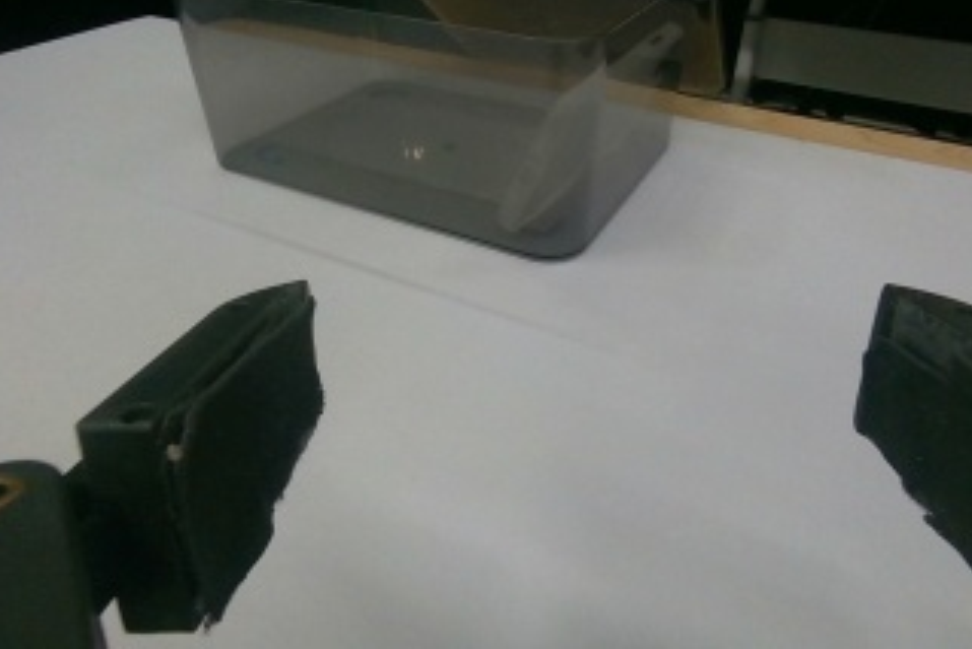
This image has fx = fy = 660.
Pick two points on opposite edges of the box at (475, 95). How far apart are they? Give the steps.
True size ≈ 24.4 cm
Edges: (193, 67), (666, 114)
Apparent size = √((666 − 193)² + (114 − 67)²) = 475 px
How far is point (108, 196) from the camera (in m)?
0.343
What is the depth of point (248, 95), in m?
0.328
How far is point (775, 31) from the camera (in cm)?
162.7
